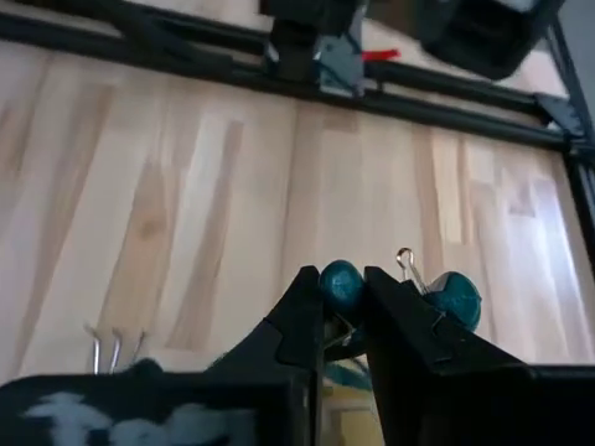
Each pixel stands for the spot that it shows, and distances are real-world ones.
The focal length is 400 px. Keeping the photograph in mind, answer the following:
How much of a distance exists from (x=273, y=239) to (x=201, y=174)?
95 mm

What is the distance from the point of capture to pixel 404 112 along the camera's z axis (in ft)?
1.525

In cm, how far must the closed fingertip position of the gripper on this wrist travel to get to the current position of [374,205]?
31.9

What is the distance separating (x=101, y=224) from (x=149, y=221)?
0.040m

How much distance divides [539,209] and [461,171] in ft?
0.338

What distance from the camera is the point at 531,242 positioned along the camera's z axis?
438 mm

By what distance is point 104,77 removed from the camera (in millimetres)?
417

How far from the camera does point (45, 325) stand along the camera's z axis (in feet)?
1.036

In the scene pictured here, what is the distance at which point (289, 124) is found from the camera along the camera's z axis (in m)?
0.439

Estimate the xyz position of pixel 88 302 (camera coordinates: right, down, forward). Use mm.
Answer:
(-167, 64, 328)

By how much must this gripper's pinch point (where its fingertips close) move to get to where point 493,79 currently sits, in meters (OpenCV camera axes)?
(0.074, -0.082, 0.069)

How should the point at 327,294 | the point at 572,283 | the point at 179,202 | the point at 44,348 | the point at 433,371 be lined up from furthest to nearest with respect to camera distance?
the point at 572,283
the point at 179,202
the point at 44,348
the point at 327,294
the point at 433,371

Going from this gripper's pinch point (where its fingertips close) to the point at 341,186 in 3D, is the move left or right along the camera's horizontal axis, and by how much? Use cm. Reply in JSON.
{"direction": "right", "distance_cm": 3.2}

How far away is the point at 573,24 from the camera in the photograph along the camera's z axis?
2146 millimetres

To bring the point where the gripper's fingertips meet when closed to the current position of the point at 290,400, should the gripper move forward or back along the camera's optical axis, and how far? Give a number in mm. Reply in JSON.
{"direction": "back", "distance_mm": 71}

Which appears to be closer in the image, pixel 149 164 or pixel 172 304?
pixel 172 304

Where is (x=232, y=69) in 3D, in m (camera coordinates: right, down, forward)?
(-0.069, -0.164, 0.433)

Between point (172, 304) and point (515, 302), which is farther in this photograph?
point (515, 302)

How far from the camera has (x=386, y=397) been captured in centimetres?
8.0

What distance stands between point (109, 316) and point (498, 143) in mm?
466

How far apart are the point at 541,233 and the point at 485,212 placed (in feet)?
0.233

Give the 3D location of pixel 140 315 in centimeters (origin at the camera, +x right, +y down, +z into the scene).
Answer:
(-12.7, 7.5, 33.2)

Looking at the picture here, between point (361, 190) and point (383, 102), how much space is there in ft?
0.375

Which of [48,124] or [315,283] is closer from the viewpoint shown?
[315,283]

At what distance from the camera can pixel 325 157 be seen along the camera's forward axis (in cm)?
43.0

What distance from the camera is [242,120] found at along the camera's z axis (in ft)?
1.408

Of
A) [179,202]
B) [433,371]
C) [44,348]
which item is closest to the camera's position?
[433,371]
